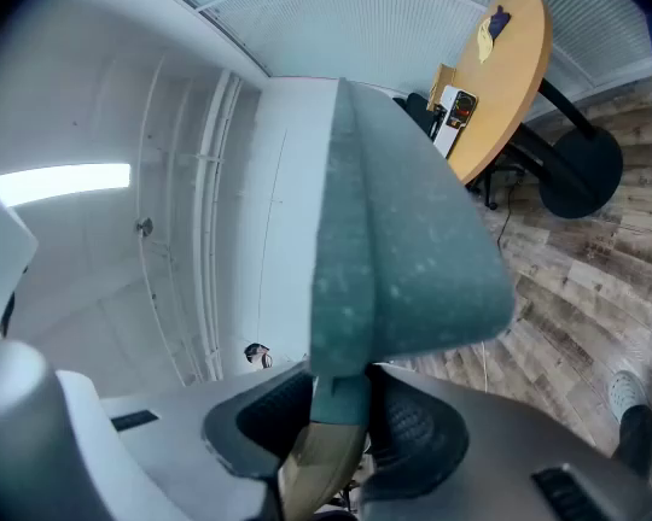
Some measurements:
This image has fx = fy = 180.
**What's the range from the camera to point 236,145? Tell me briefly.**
The range from the camera to point 236,145 is 6.4 feet.

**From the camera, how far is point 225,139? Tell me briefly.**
Measured from the camera, point 225,139 is 5.5 feet away.

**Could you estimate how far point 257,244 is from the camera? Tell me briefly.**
Point 257,244 is at a depth of 7.3 feet.

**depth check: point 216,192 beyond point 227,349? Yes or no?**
No

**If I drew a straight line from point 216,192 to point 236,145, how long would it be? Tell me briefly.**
The segment joining point 216,192 and point 236,145 has a length of 2.1 feet.

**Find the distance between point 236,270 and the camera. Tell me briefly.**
Point 236,270 sits 7.8 feet from the camera.

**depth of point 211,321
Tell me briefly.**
Along the camera's viewing axis, point 211,321 is 8.1 feet out.

